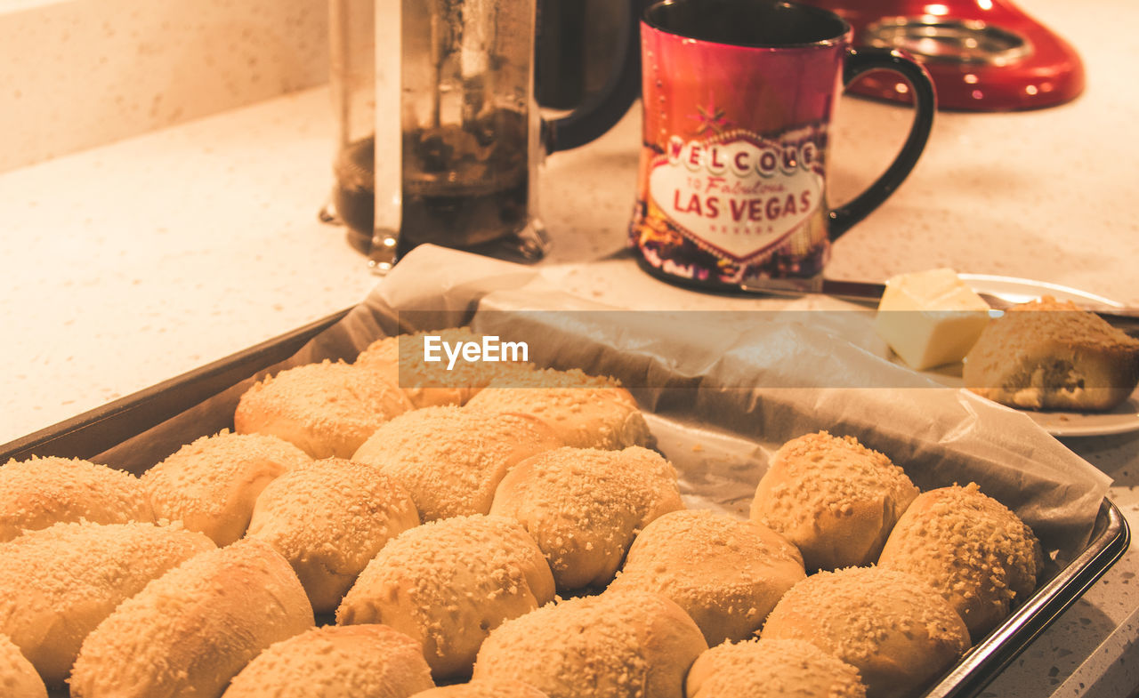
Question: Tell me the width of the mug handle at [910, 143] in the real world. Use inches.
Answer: approx. 1.7 inches

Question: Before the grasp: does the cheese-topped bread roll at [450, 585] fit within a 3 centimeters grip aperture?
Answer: no

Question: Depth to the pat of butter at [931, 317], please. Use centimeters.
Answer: approx. 62.7 centimeters

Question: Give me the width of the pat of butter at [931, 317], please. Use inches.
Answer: approx. 1.8 inches

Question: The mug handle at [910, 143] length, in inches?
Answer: approx. 3.4 inches

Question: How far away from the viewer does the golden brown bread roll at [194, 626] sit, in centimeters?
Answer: approx. 47.9 centimeters

